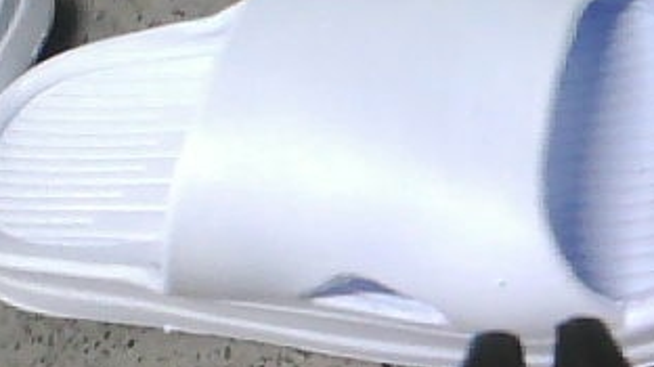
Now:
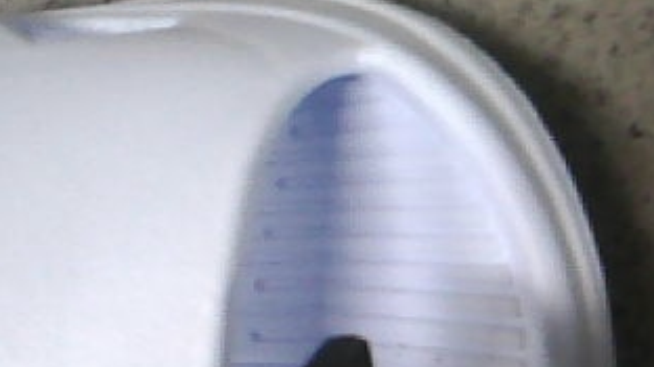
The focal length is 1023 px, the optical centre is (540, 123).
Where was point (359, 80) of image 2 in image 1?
[628, 8]
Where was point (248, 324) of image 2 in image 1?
[556, 117]
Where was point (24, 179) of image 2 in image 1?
[425, 21]
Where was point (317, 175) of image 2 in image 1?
[595, 63]
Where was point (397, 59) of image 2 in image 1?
out of view
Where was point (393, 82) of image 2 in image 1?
out of view
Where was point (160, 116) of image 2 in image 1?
out of view
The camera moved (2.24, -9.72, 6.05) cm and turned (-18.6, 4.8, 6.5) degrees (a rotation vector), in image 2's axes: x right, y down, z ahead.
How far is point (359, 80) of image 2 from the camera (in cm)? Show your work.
Same point in image 1: (628, 8)
Lens distortion: small
With the camera's turn undone = (628, 8) rotated by (18.6, -4.8, -6.5) degrees = (511, -358)
Parallax in y = -358 − 80 = -438 px
Pixels from centre = -358 − 123 = -481 px
Depth = (focal length × move down − pixels from centre × move ahead) / parallax = (1023 × (-9.72) − (-481) × 6.05) / (-438) = (-9943.56 − (-2910.05)) / (-438) = -7033.51 / (-438) = 16.1 cm
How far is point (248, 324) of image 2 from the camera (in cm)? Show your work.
Same point in image 1: (556, 117)
Lens distortion: small
With the camera's turn undone = (556, 117) rotated by (18.6, -4.8, -6.5) degrees = (447, -225)
Parallax in y = -225 − 324 = -549 px
Pixels from centre = -225 − 123 = -348 px
Depth = (focal length × move down − pixels from centre × move ahead) / parallax = (1023 × (-9.72) − (-348) × 6.05) / (-549) = (-9943.56 − (-2105.4)) / (-549) = -7838.16 / (-549) = 14.3 cm
